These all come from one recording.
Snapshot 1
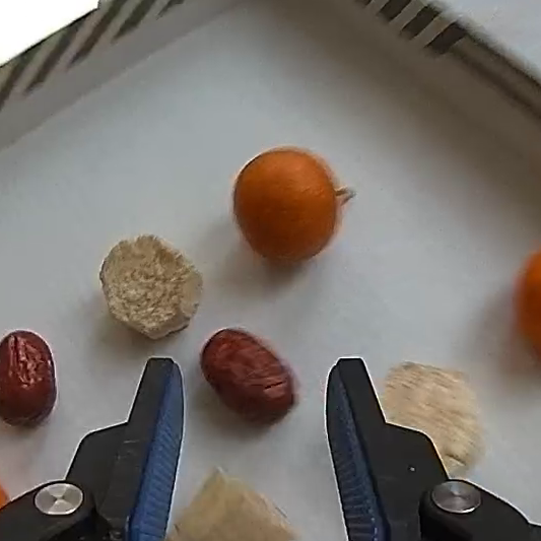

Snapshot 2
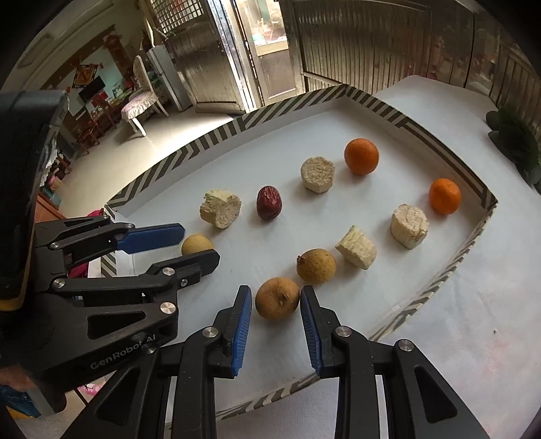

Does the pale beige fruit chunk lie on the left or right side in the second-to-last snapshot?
Left.
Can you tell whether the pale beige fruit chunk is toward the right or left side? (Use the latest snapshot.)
Right.
